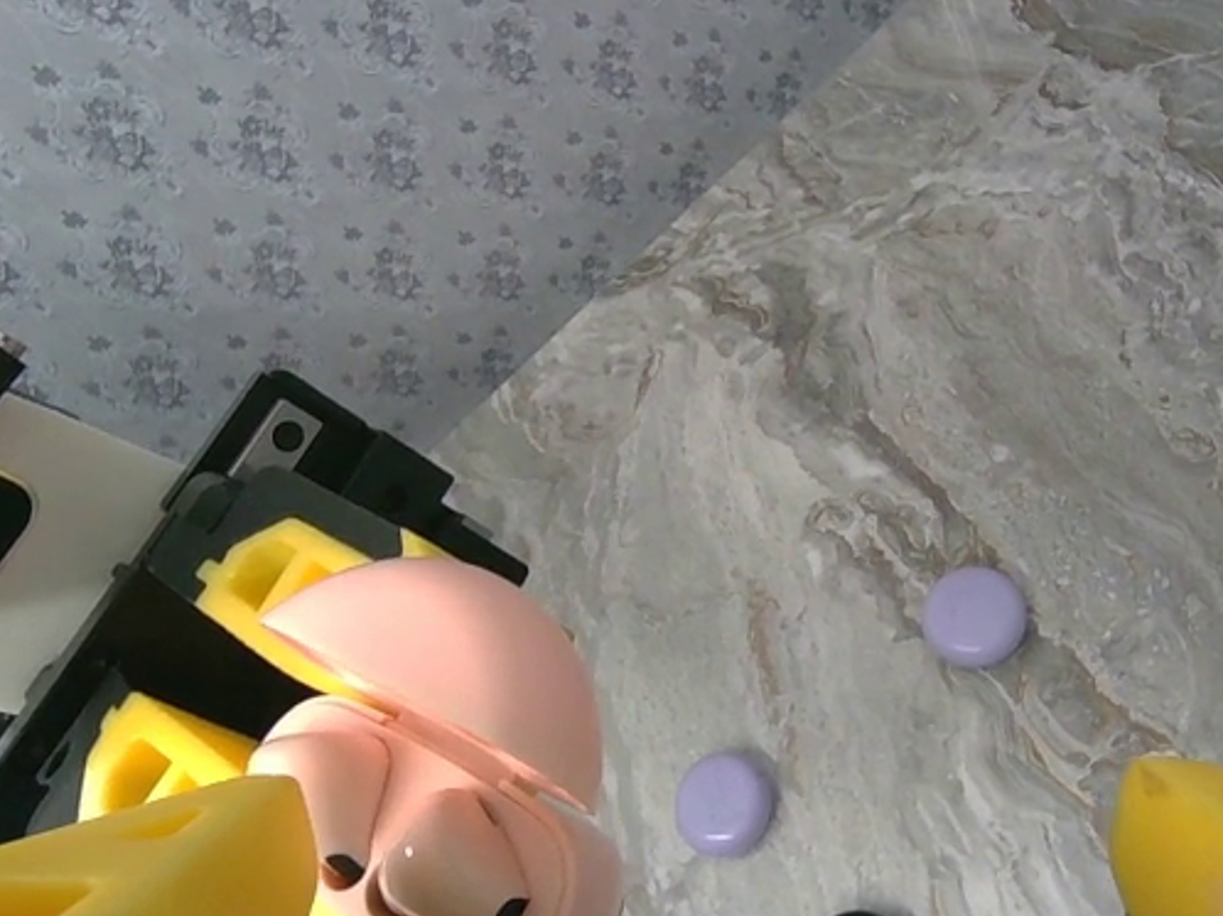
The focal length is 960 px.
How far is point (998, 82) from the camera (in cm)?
67.0
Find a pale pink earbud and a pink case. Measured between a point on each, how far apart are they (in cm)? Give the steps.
Pale pink earbud: pixel (448, 875), depth ≈ 9.7 cm
Pink case: pixel (487, 740), depth ≈ 10.4 cm
Difference across the image ≈ 1.2 cm
Depth difference = 10.4 − 9.7 = 0.7 cm
Straight-line distance = √(difference across the image² + depth difference²) = √(1.2² + 0.7²) = 1.4 cm
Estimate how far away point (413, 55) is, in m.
0.66
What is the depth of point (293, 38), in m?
0.62
